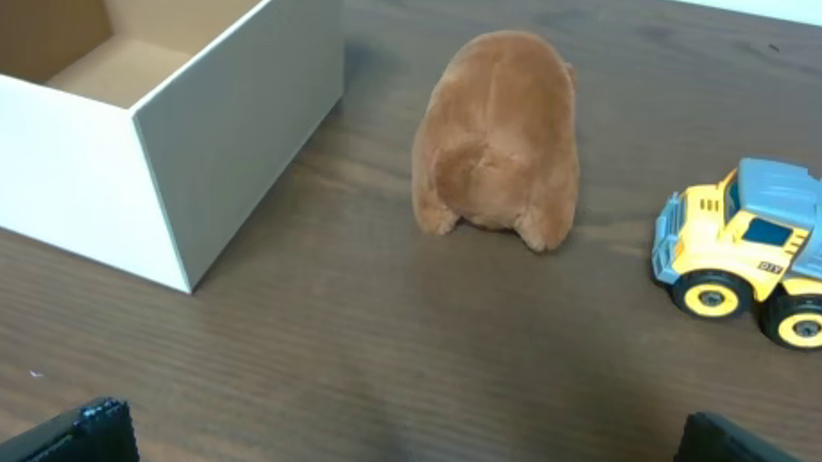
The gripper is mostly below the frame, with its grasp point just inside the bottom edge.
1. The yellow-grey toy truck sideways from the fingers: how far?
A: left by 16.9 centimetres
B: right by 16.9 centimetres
B
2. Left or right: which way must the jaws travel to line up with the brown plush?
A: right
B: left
A
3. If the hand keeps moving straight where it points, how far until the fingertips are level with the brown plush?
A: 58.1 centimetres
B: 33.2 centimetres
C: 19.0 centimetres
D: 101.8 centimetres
C
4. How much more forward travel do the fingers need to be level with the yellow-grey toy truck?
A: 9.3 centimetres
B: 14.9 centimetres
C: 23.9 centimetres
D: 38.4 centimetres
B
